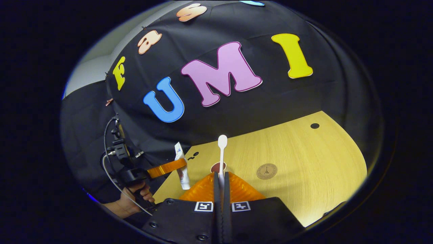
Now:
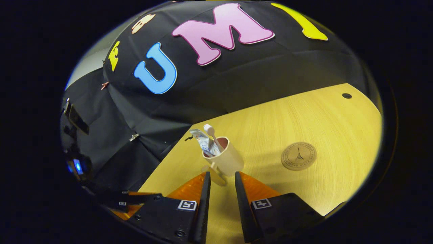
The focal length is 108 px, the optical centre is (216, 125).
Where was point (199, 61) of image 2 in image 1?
[203, 103]
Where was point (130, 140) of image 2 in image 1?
[136, 156]
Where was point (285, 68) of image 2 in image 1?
[266, 108]
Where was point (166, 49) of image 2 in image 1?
[175, 86]
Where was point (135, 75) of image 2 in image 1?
[144, 102]
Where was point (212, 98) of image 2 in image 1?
[210, 128]
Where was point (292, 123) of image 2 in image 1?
[265, 150]
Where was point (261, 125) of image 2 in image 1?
[245, 151]
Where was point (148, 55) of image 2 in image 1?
[158, 87]
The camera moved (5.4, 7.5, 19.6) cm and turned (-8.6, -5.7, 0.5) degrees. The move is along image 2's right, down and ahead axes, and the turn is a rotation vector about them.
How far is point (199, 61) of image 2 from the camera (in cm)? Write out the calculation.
In image 1: (203, 103)
Lens distortion: too large to triangulate
Depth by eye ≈ 40.7 cm
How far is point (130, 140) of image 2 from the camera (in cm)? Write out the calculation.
In image 1: (136, 156)
Lens distortion: too large to triangulate
Depth by eye ≈ 71.5 cm
